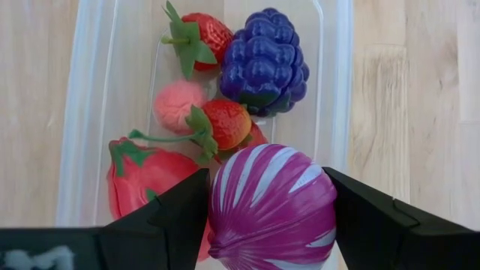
(1) If a cloth is pulled across the picture starting from the left edge, which gets covered first: the purple berry or the tupperware?
[a] the purple berry
[b] the tupperware
Solution: b
(2) Pushing the tupperware over toward the purple-and-white striped fruit at (271,202): right or left, camera view?
[a] right
[b] left
Solution: a
